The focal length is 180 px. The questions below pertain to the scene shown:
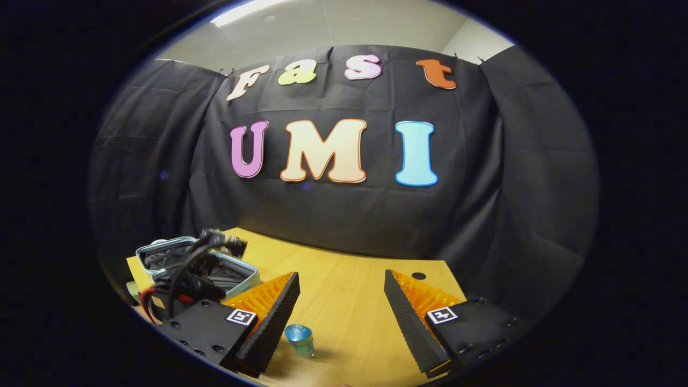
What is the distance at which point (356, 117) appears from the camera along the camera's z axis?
71.2 cm

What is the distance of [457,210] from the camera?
0.647 m

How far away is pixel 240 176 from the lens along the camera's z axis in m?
0.813

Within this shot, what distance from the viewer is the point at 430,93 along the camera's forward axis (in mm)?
620

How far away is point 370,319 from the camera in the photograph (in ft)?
1.128

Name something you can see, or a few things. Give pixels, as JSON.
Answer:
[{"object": "blue-capped bottle", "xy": [300, 339]}, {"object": "open suitcase", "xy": [182, 263]}]

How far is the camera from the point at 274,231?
32.53 inches

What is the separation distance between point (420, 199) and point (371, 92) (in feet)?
2.039

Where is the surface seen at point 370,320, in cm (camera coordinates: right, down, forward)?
(6.8, 36.0, 33.9)

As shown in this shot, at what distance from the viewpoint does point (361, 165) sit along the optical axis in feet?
2.370

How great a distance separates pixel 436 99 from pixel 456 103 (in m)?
0.108

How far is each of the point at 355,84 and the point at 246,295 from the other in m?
0.965

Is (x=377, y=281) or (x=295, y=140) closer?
(x=377, y=281)

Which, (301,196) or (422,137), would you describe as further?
(301,196)

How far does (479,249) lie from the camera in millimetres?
630

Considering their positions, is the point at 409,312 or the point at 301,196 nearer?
the point at 409,312

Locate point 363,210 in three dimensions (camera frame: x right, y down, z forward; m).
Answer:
(0.085, 0.058, 0.728)

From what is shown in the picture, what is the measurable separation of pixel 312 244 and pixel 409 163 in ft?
1.998
